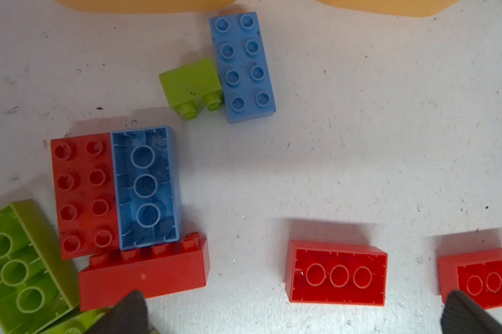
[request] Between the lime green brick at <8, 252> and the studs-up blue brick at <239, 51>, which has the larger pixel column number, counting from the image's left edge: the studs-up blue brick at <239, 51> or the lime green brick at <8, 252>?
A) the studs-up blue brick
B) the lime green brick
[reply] A) the studs-up blue brick
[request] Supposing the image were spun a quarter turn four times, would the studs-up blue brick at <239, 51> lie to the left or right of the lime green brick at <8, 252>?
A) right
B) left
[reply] A) right
